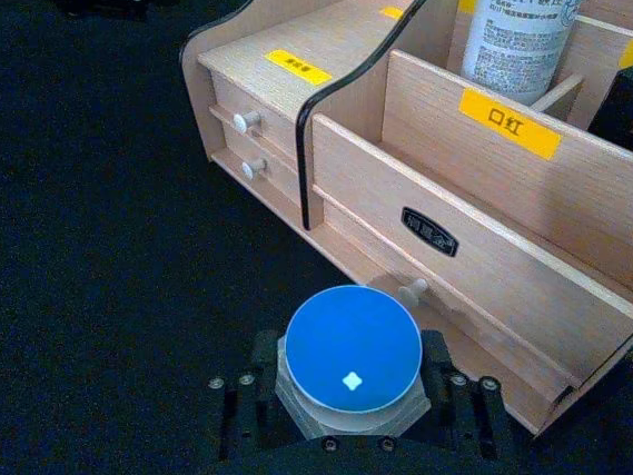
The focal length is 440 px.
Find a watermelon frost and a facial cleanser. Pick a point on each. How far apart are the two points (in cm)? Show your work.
Watermelon frost: at (353, 354), depth ~ 16.7 cm
Facial cleanser: at (528, 19), depth ~ 18.6 cm
Difference in the image plane ~ 15.7 cm
Depth difference = 18.6 - 16.7 = 1.9 cm
Total distance = sqrt(difference in the image plane**2 + depth difference**2) = sqrt(15.7**2 + 1.9**2) = 15.8 cm
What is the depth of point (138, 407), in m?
0.210
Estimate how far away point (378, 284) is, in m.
0.247
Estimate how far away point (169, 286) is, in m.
0.257
